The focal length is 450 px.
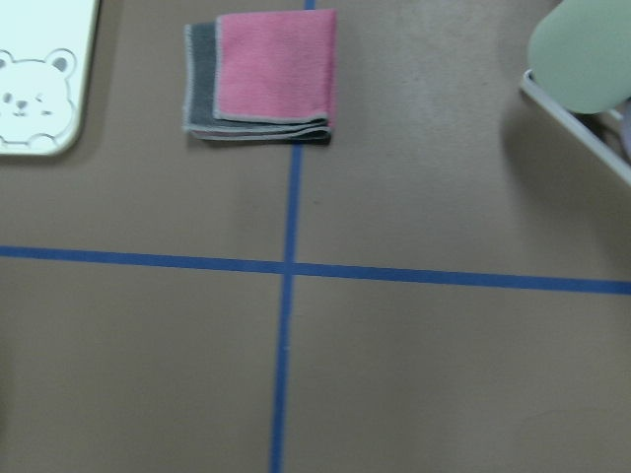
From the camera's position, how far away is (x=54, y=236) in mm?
420

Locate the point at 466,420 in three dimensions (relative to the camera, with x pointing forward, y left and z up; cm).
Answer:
(34.0, -11.3, -13.9)

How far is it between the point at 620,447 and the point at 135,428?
0.372 meters

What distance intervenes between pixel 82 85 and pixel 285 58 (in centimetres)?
20.4

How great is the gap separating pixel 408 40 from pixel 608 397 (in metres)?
0.324

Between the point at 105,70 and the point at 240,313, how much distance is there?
0.897ft

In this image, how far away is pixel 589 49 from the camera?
26.6cm

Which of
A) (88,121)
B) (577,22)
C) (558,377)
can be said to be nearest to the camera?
(577,22)

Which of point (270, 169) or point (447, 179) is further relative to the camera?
point (270, 169)

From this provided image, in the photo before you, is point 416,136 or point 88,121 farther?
point 88,121

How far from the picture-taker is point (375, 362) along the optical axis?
1.172 feet

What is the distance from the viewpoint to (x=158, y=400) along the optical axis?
37.9cm

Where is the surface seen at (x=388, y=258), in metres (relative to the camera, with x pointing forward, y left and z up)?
(0.369, -0.059, -0.019)

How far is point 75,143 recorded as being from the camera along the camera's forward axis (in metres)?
0.433

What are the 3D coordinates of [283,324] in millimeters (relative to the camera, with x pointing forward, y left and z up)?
(373, 27, -74)

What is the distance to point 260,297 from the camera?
0.380 metres

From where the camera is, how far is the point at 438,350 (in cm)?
35.1

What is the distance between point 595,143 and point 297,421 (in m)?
0.319

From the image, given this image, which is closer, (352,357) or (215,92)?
(352,357)

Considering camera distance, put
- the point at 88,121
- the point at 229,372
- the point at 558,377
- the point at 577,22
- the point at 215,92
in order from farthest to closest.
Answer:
the point at 88,121 → the point at 215,92 → the point at 229,372 → the point at 558,377 → the point at 577,22

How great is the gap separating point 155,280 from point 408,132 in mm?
253

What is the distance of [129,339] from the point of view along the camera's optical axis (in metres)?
0.392

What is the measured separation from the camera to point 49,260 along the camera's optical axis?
0.417 metres
